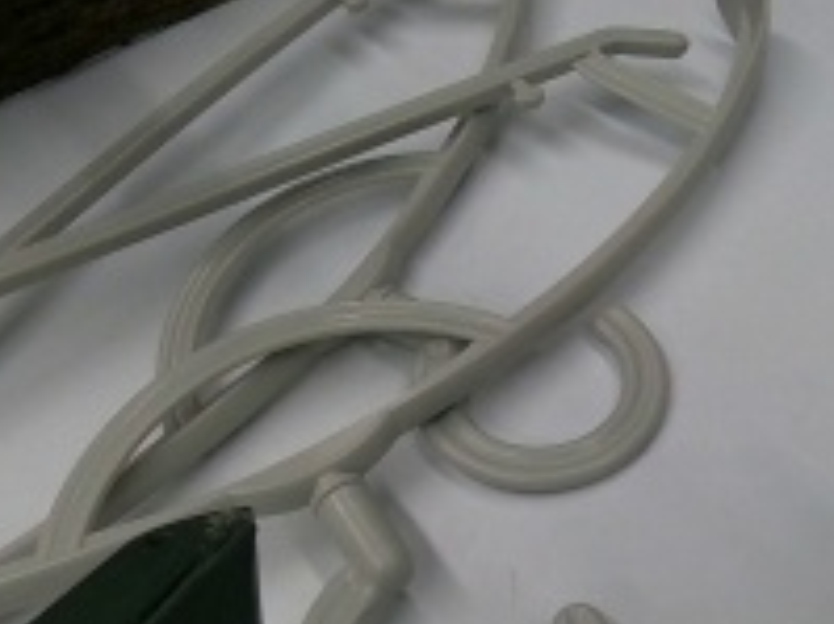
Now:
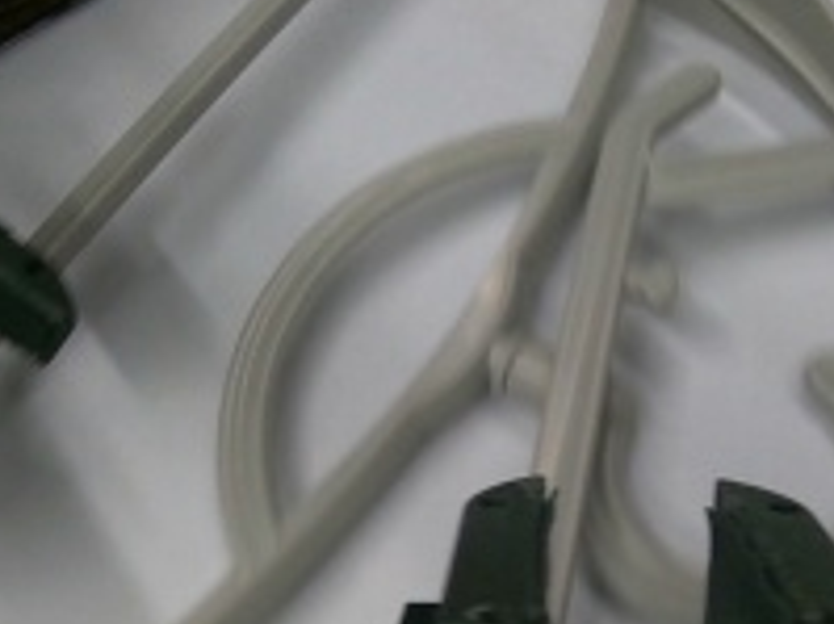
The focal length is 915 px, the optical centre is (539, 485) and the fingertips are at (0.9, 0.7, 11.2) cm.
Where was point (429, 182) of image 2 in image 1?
[333, 191]
